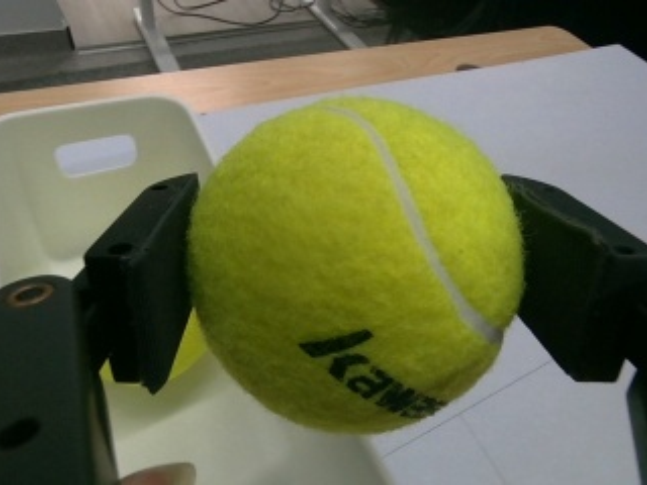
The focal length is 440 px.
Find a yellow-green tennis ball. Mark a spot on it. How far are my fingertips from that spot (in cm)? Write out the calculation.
Where the fingertips would meet: pixel (338, 223), depth ≈ 10.8 cm
Yellow-green tennis ball: pixel (356, 237), depth ≈ 7.2 cm
Ahead = object depth - fingertip depth = 7.2 - 10.8 = -3.6 cm
Right of the fingertips ≈ 0.1 cm
Down from the fingertips ≈ 0.4 cm
Distance = sqrt(ahead^2 + right^2 + down^2) = sqrt((-3.6)^2 + 0.1^2 + 0.4^2) = 3.6 cm
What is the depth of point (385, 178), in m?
0.074
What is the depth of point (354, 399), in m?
0.079
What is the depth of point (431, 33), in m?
1.810
